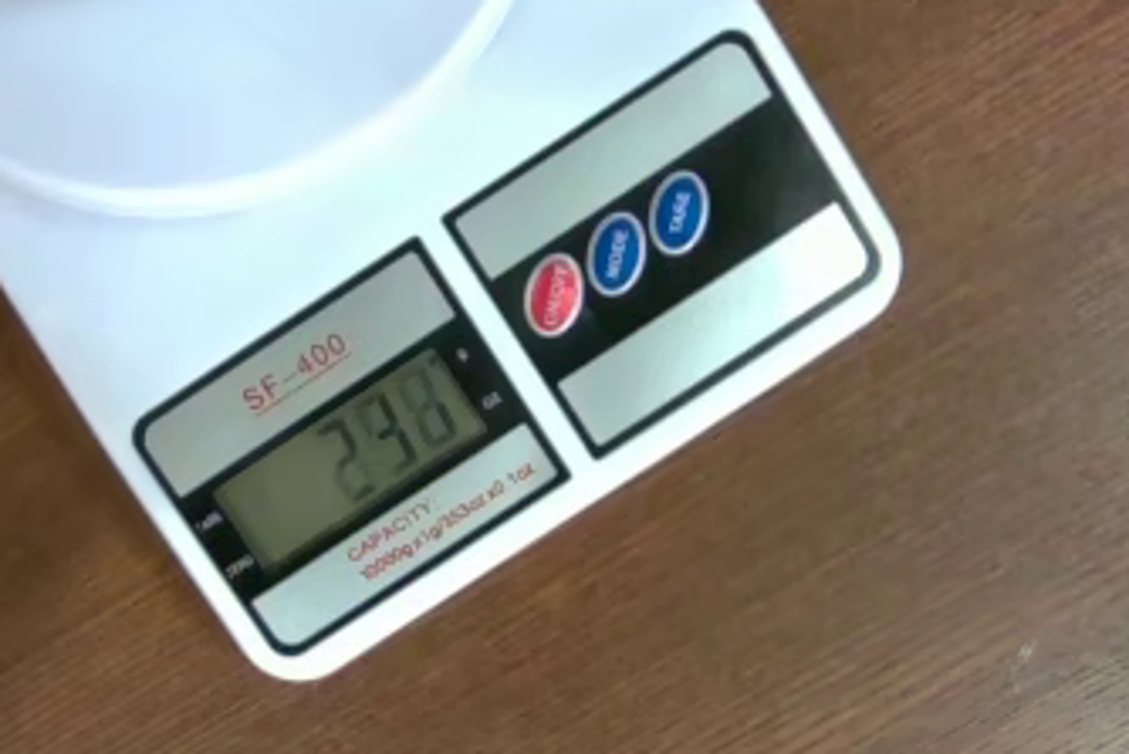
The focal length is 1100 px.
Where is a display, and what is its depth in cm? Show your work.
Pixel: (403, 424)
Endpoints: (241, 533), (458, 389)
Size in pixels = √((458 - 241)² + (533 - 389)²) = 260 px
Physical size ≈ 5.1 cm
Distance = focal length × physical size / size in pixels = 1100 × 5.1 / 260 = 21.6 cm
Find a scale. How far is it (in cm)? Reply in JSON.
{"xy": [390, 163], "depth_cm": 21.0}
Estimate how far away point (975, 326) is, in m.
0.23
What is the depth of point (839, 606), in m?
0.23
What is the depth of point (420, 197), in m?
0.21
